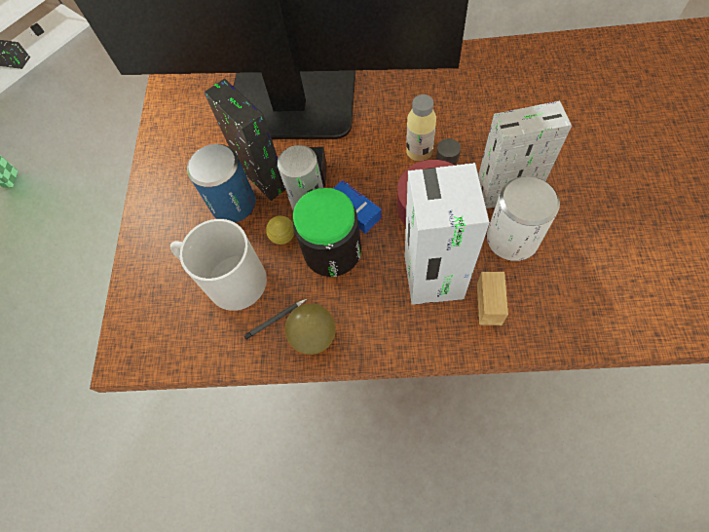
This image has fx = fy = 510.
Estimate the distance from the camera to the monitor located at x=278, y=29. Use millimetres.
715

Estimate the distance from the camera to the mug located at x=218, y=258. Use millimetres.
748

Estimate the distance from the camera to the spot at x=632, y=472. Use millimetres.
1281

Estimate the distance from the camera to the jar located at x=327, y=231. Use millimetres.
643

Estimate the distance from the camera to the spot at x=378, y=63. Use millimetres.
796

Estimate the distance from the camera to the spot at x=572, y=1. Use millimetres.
1006

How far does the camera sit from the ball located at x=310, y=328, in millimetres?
640

